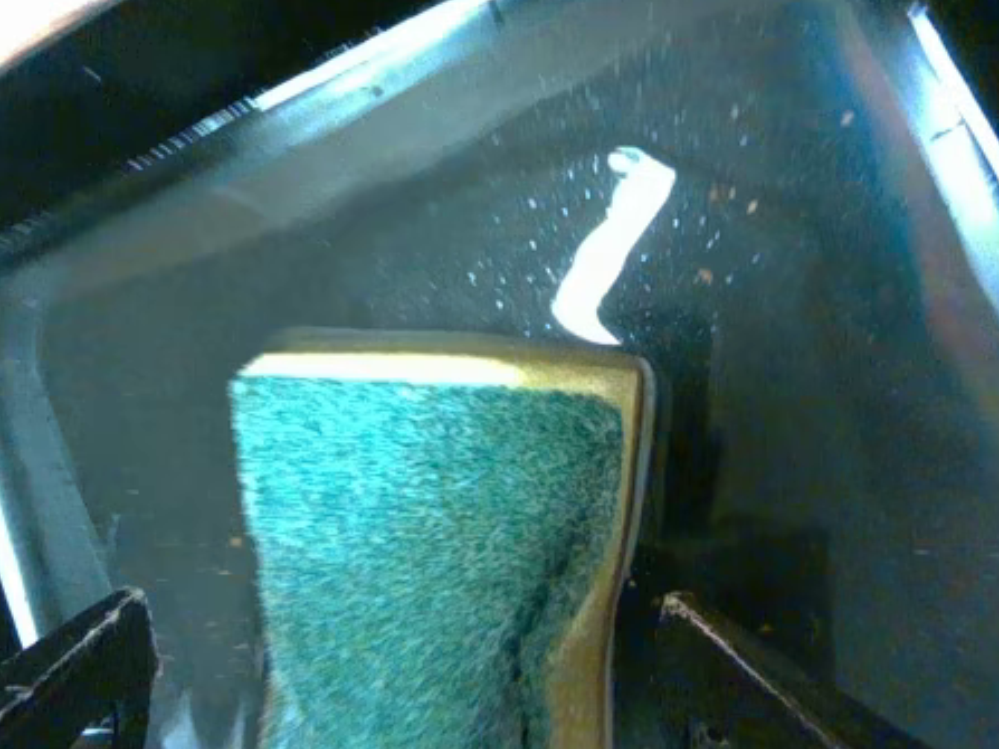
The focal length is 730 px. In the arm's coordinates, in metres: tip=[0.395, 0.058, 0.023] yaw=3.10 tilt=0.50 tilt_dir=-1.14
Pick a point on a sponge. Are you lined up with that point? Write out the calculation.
Sponge: at (430, 524)
Spot straight below the gripper: (404, 624)
Offset right in the picture ≈ 0.003 m
Offset up in the picture ≈ 0.014 m
Picture right, in the arm's axes = (cos(yaw), sin(yaw)) = (cos(3.10), sin(3.10)) = (-0.999, 0.042)
Picture up, in the arm's axes = (-sin(yaw), cos(yaw)) = (-0.042, -0.999)
Move = offset right · picture right + offset up · picture up = 0.003 · (-0.999, 0.042) + 0.014 · (-0.042, -0.999) = (-0.004, -0.014) m
Goal = tip + move = (0.395, 0.058) + (-0.004, -0.014) = (0.391, 0.044) m
Length of the move = √((-0.004)² + (-0.014)²) = 0.015 m
Lined up (within 0.02 m)? 0.015 < 0.02, so yes
